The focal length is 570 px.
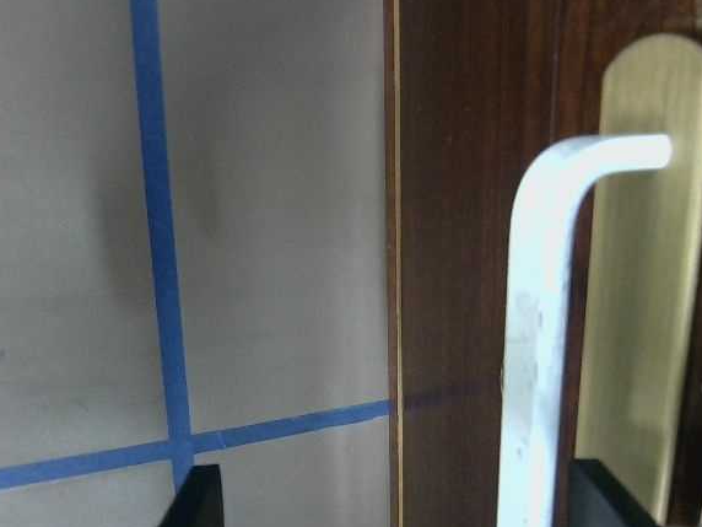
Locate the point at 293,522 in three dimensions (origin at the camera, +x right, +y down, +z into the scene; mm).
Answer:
(-30, 137, 299)

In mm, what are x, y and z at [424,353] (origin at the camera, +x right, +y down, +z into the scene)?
(34, 41, 262)

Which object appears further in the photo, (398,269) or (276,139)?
(398,269)

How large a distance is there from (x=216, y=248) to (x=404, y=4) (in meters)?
0.132

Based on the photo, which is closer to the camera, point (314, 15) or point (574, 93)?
point (574, 93)

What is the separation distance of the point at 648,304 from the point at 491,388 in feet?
0.312

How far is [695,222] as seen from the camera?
0.387 ft

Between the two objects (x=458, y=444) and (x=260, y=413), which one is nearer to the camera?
(x=458, y=444)

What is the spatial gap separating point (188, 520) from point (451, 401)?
0.488 ft

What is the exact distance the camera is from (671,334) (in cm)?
12.5

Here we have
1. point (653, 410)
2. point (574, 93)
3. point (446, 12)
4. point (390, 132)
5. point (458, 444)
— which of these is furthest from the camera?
point (390, 132)

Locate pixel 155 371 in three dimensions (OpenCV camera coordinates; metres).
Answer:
(-0.088, 0.049, 0.256)

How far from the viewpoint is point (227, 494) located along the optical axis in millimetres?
282

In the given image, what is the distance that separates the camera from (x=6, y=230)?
0.732 ft

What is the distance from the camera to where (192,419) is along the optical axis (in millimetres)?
267

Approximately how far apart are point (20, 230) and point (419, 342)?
17.5 centimetres

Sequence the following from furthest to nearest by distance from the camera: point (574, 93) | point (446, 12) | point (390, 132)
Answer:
point (390, 132) > point (446, 12) > point (574, 93)

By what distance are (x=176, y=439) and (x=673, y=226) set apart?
0.227 meters

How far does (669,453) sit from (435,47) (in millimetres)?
162

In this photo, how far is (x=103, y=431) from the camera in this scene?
25.4cm

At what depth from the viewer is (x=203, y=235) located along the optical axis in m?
0.251

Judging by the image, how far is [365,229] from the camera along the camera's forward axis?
27.8cm

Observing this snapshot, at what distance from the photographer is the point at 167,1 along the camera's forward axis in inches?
8.94
